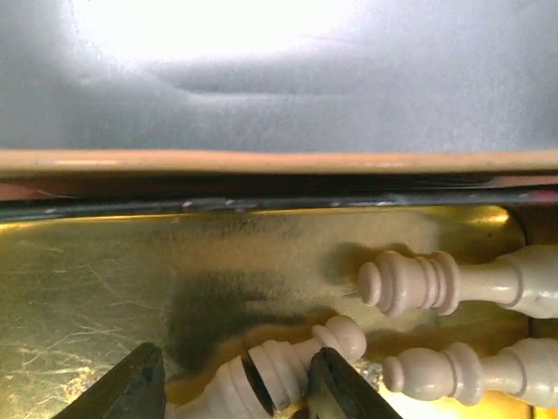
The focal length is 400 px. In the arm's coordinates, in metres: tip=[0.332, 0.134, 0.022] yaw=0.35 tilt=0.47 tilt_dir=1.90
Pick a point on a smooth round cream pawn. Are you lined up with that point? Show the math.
Smooth round cream pawn: pixel (523, 371)
Spot straight below the gripper: (240, 362)
Gap right in the image ≈ 0.067 m
Gap up in the image ≈ -0.001 m
Image right, in the arm's axes = (cos(yaw), sin(yaw)) = (cos(0.35), sin(0.35)) = (0.939, 0.343)
Image up, in the arm's axes = (-sin(yaw), cos(yaw)) = (-0.343, 0.939)
Move = gap right * image right + gap up * image up = 0.067 * (0.939, 0.343) + (-0.001) * (-0.343, 0.939) = (0.063, 0.022) m
Target = tip + move = (0.332, 0.134) + (0.063, 0.022) = (0.395, 0.156) m
Length of the move = sqrt(0.063^2 + 0.022^2) = 0.067 m
Lined up (within 0.02 m)? 0.067 >= 0.02, so no
